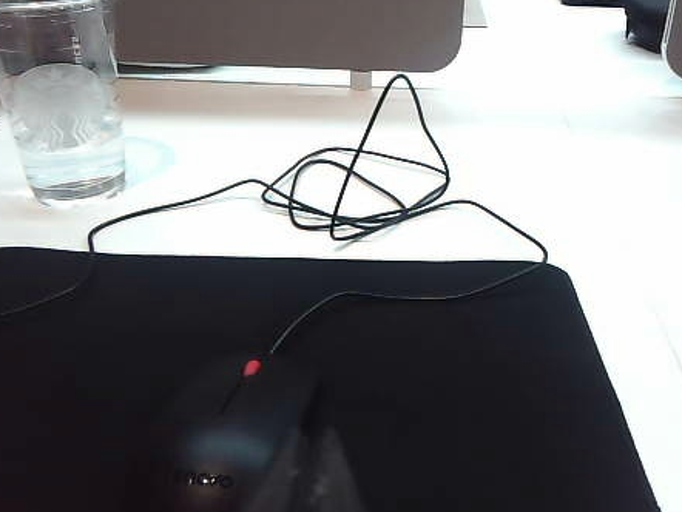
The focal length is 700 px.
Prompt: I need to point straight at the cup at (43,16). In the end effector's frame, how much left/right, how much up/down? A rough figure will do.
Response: left: 20 centimeters, then down: 5 centimeters

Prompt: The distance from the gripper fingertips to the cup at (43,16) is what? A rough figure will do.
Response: 41 centimeters

